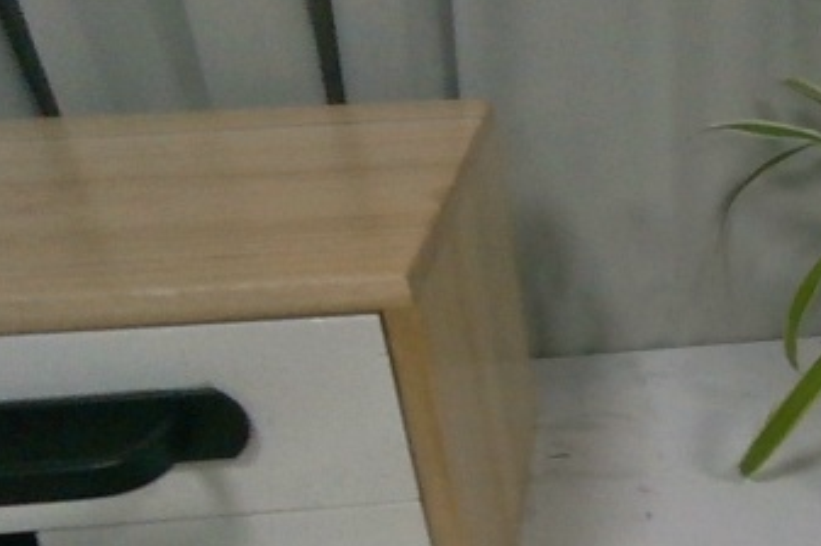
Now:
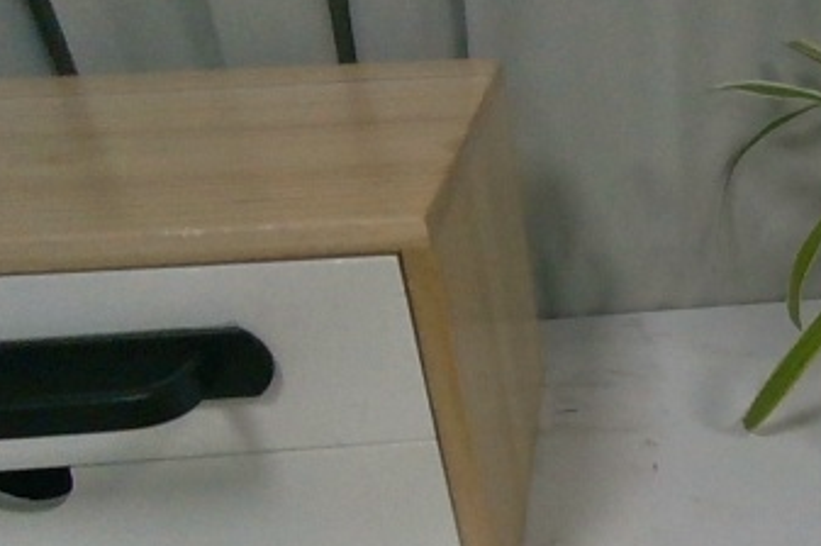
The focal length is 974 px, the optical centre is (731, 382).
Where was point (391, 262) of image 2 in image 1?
[372, 321]
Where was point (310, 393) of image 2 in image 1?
[288, 455]
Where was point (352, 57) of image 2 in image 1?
[339, 96]
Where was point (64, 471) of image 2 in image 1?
[31, 536]
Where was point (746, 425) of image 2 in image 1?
[743, 470]
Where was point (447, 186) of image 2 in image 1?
[432, 240]
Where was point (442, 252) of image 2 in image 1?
[425, 308]
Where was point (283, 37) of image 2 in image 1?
[270, 76]
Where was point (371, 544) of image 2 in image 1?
out of view
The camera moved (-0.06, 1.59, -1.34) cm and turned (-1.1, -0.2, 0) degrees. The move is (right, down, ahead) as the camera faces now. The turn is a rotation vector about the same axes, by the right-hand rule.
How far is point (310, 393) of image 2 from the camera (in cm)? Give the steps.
In image 1: (288, 455)
Lens distortion: small
Corrected for the turn = (288, 455) rotated by (1.1, 0.2, 0) degrees = (293, 436)
Disparity in y = 436 - 393 = 43 px
Pixels from centre = 436 - 382 = 54 px
Depth = (focal length * move down - pixels from centre * move ahead) / disparity = (974 * 1.59 - 54 * (-1.34)) / 43 = (1548.66 - (-72.36)) / 43 = 1621.02 / 43 = 37.7 cm
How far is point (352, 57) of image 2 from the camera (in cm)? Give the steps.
In image 1: (339, 96)
Lens distortion: small
Corrected for the turn = (339, 96) rotated by (1.1, 0.2, 0) degrees = (341, 76)
Disparity in y = 76 - 57 = 19 px
Pixels from centre = 76 - 382 = -306 px
Depth = (focal length * move down - pixels from centre * move ahead) / disparity = (974 * 1.59 - (-306) * (-1.34)) / 19 = (1548.66 - 410.04) / 19 = 1138.62 / 19 = 59.9 cm
